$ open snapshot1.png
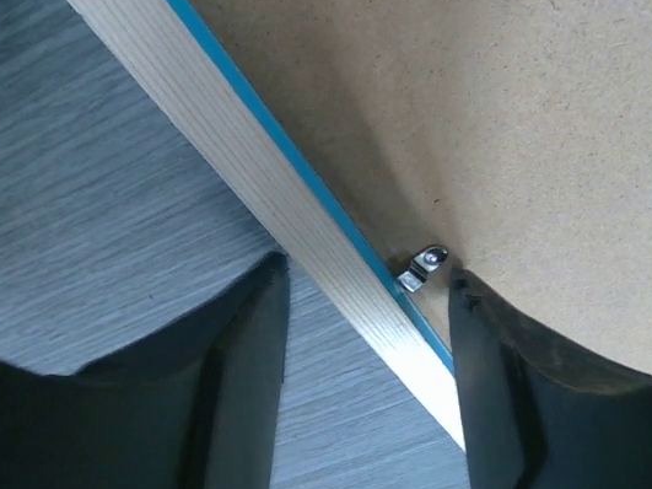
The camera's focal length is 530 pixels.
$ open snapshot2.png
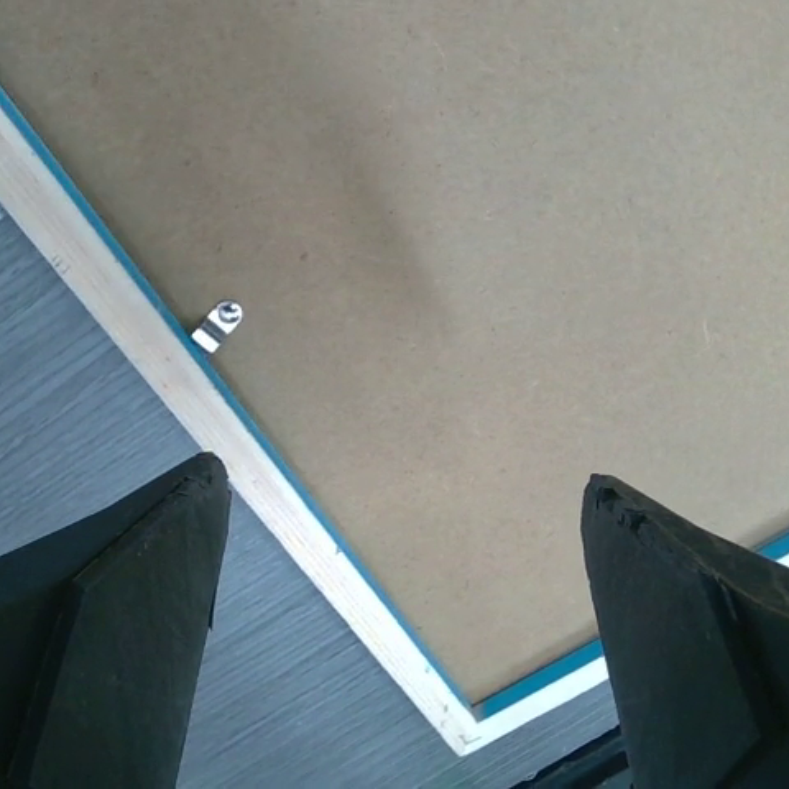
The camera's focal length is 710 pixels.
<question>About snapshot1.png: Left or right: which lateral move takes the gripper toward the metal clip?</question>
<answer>right</answer>
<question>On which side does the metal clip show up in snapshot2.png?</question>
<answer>left</answer>
